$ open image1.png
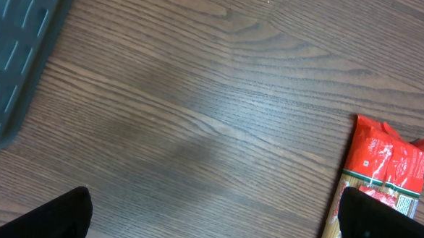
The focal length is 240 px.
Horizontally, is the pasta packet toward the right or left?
right
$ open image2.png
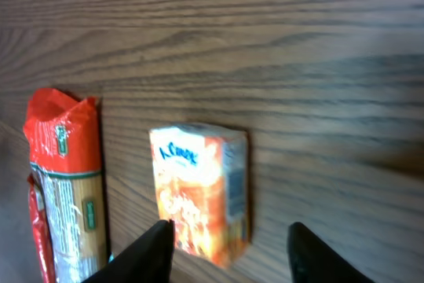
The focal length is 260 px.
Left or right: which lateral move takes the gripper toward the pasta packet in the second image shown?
left
